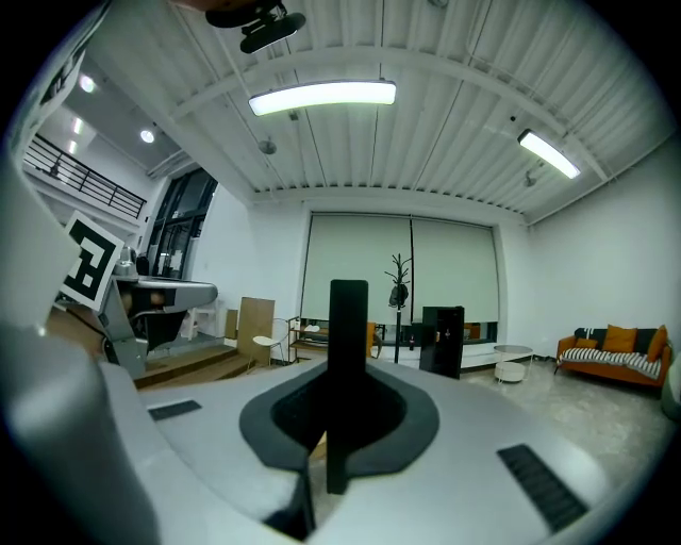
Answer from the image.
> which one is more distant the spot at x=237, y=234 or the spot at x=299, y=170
The spot at x=237, y=234.
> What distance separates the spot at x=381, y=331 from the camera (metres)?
2.47 m.
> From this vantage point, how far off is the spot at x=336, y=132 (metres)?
1.49 m.
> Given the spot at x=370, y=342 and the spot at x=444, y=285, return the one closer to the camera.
The spot at x=370, y=342.
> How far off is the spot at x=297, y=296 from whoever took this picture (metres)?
2.43 m.
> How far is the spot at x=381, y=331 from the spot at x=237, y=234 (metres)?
3.10 m.
